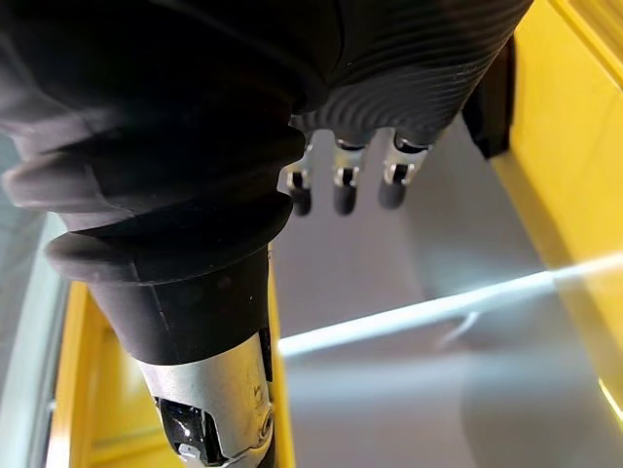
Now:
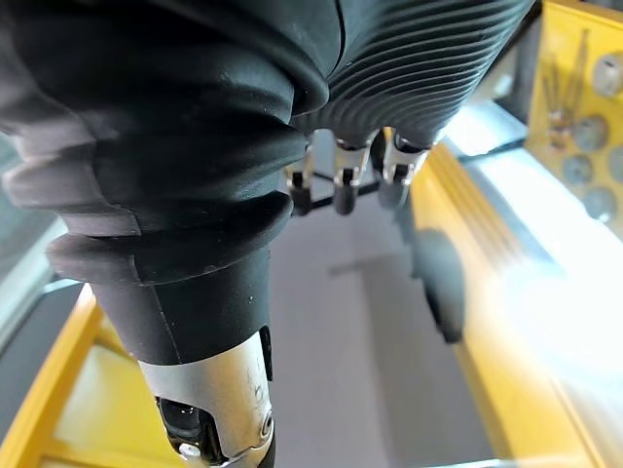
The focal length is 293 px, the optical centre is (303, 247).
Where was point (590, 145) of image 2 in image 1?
out of view
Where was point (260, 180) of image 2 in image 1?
on the gripper
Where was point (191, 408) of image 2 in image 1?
on the gripper
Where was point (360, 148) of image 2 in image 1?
on the gripper
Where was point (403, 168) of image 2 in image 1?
on the gripper
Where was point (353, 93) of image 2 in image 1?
on the gripper
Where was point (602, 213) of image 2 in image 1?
out of view
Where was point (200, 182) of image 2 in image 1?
on the gripper
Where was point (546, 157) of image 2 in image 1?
out of view
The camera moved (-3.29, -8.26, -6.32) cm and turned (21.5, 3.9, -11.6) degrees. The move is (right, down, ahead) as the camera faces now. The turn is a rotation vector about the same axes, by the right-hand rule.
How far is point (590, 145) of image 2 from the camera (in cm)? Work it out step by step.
In image 1: out of view, so can't triangulate
Estimated depth ≈ 74.5 cm
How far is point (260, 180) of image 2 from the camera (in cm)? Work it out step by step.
In image 1: it moves with the camera, so can't triangulate
Estimated depth ≈ 6.3 cm
